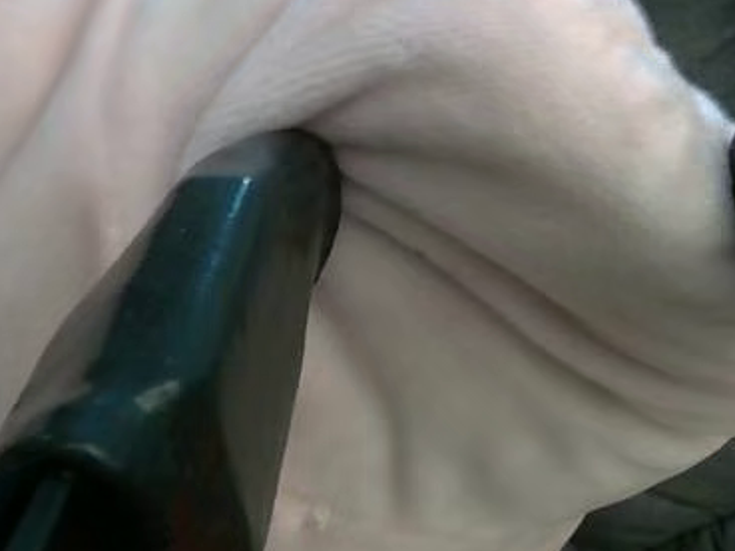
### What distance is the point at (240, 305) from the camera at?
6.3 centimeters or so.

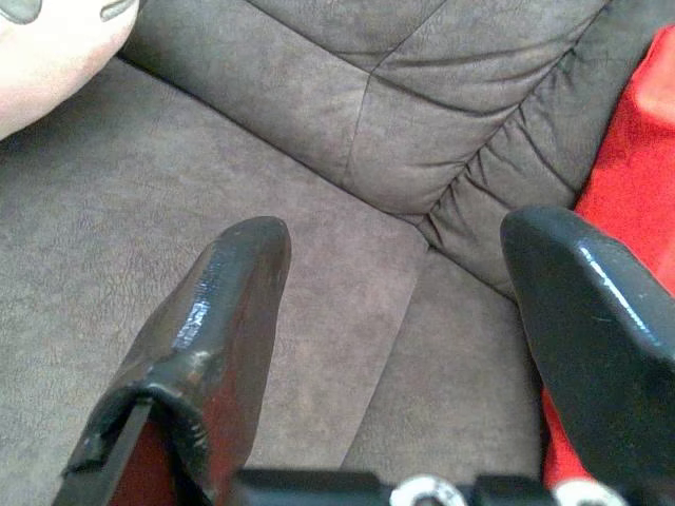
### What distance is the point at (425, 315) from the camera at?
45.2 centimeters or so.

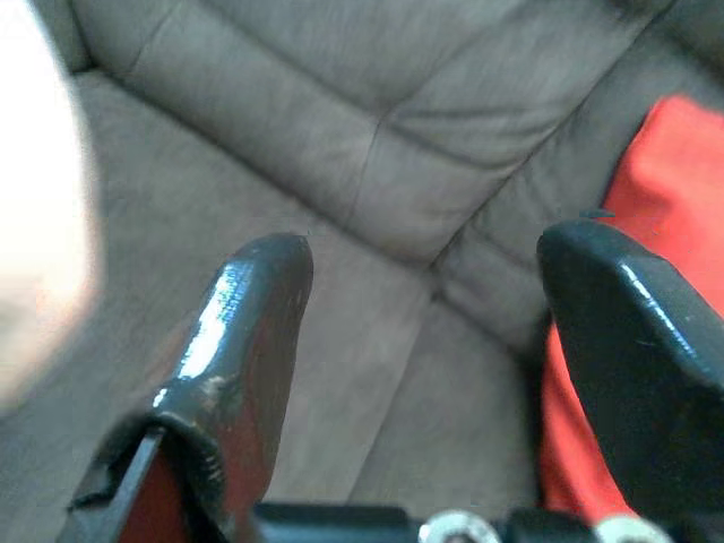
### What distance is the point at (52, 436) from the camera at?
29.5 centimeters or so.

